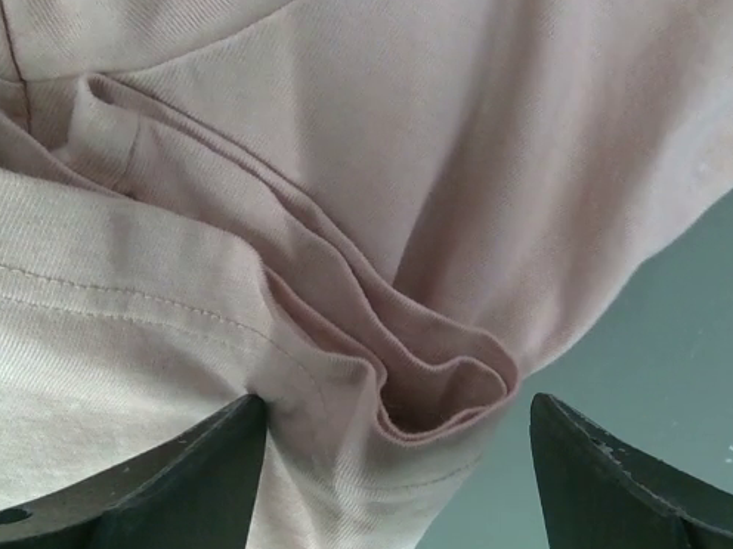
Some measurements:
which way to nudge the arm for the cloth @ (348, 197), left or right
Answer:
left
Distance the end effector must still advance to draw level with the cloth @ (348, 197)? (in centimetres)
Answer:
2.7 cm
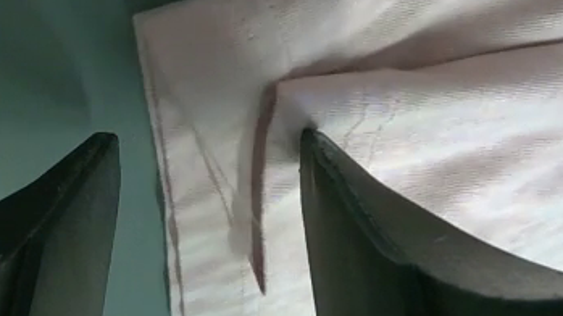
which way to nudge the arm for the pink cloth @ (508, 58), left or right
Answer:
right
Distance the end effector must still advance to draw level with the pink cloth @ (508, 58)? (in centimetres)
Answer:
1.5 cm
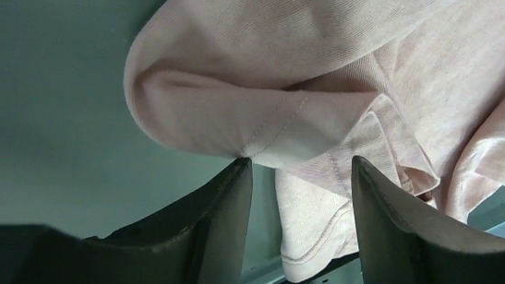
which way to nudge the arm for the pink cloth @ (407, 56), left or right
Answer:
right
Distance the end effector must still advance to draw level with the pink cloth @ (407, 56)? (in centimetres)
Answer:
4.7 cm
